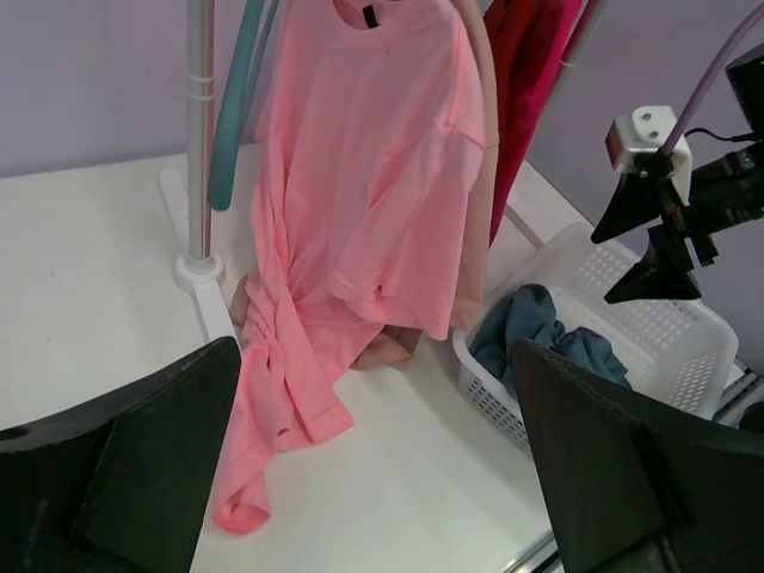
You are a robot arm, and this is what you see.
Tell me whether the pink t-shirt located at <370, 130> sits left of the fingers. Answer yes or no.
yes
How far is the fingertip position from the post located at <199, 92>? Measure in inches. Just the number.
13.6
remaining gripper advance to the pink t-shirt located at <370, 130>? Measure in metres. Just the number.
0.315
